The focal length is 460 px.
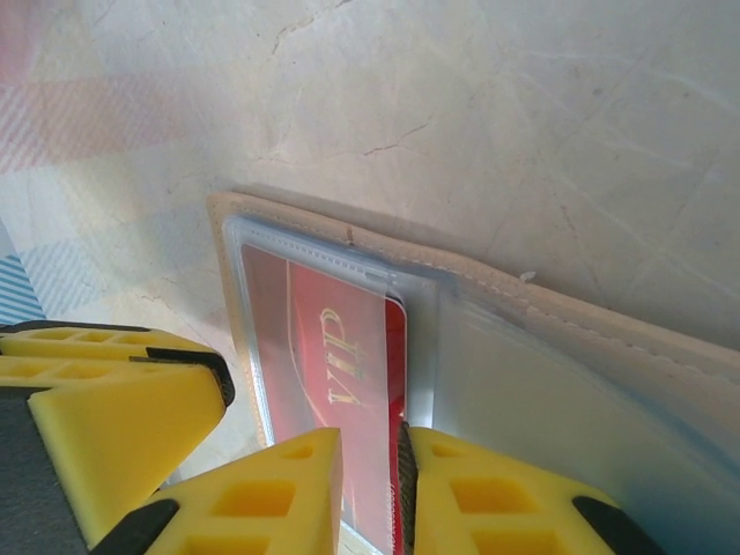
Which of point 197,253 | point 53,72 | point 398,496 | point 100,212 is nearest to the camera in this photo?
point 398,496

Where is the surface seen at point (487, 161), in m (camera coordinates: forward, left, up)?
(0.075, -0.020, 0.020)

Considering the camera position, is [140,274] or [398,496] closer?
[398,496]

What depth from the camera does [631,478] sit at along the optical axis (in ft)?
0.255

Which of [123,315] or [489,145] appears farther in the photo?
[123,315]

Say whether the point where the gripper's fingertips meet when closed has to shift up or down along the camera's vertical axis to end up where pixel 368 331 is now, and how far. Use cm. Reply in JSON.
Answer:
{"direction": "up", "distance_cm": 2.3}

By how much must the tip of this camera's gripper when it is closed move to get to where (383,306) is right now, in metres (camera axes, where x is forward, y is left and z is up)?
(0.010, -0.003, 0.029)

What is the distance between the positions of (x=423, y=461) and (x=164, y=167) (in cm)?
13.5

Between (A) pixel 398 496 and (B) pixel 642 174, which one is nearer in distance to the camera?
(B) pixel 642 174

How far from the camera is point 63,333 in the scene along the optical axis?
5.32 inches

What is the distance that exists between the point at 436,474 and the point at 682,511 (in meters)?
0.042

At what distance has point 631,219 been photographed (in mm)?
64

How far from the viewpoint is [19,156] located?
302 millimetres

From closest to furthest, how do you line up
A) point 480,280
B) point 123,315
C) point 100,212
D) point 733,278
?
point 733,278, point 480,280, point 100,212, point 123,315

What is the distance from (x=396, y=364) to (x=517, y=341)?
32 mm

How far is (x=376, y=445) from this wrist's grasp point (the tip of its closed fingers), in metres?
0.032

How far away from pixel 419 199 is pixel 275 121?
44 millimetres

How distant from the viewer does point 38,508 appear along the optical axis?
9.1cm

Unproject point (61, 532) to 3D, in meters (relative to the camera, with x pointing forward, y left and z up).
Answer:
(0.092, 0.062, -0.052)

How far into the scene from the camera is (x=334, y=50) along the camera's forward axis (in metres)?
0.088

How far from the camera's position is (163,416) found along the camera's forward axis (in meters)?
0.107

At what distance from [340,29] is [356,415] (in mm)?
94

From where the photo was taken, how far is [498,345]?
8.6cm

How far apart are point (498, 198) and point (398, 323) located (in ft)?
0.124

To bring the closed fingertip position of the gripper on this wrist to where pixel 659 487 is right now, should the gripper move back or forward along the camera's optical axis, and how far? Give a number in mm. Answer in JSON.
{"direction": "back", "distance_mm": 18}

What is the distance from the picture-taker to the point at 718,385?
0.210ft

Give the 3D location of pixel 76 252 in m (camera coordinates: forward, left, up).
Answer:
(0.292, 0.186, 0.017)
